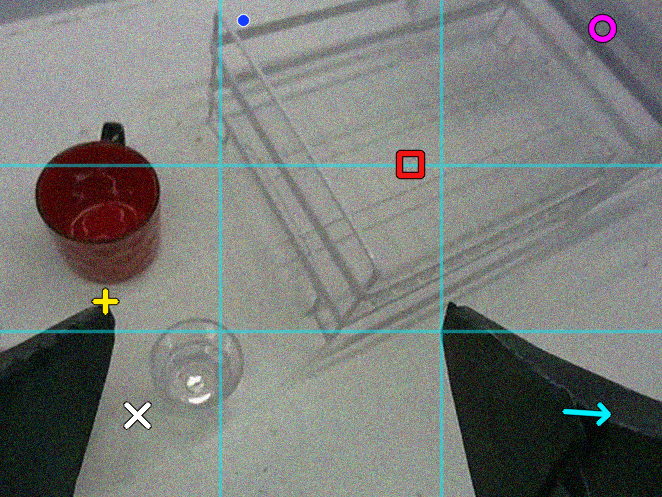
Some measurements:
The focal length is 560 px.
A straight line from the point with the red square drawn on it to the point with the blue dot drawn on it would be 25.3 centimeters long.
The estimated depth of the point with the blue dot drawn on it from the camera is 63.3 centimeters.
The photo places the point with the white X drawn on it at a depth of 41.8 centimeters.
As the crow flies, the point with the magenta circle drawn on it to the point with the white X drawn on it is 59.6 centimeters.
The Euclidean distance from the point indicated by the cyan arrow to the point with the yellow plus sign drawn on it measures 43.4 centimeters.
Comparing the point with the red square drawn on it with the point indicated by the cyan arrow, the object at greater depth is the point with the red square drawn on it.
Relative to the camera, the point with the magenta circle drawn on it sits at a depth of 60.7 centimeters.
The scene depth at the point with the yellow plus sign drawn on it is 45.2 centimeters.
